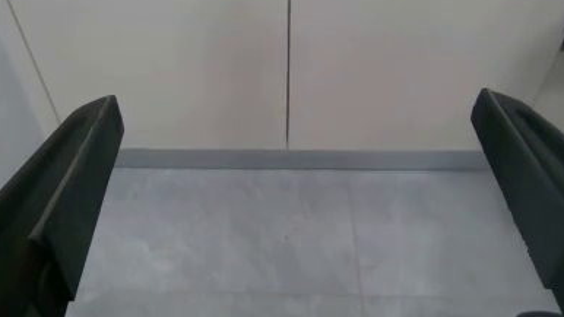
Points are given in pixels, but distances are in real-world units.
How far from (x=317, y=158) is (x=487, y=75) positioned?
373 millimetres

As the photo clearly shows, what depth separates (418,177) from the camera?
3.370ft

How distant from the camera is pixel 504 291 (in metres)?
0.870

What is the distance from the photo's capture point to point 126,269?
880 mm

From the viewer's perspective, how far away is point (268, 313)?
32.93 inches

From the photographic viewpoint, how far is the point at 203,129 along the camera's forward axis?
87.5cm

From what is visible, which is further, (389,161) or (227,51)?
(389,161)

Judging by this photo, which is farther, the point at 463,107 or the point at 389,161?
the point at 389,161

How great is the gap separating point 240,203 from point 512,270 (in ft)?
1.732

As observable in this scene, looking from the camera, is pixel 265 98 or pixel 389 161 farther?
pixel 389 161

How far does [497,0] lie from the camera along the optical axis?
685 mm

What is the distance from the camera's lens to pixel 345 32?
724 millimetres

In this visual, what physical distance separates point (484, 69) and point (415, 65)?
0.377 ft

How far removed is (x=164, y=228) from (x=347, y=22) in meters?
0.529

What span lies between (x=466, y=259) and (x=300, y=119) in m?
0.410

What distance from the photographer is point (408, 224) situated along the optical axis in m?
0.956

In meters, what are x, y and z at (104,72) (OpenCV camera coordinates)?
(-0.295, -0.144, 0.767)

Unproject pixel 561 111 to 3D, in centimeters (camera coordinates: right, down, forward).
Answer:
(50.2, -8.5, 85.8)

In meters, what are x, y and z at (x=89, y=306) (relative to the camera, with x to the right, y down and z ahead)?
(-0.338, 0.259, 0.833)

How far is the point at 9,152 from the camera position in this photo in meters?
0.741

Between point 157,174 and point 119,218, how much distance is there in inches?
4.93
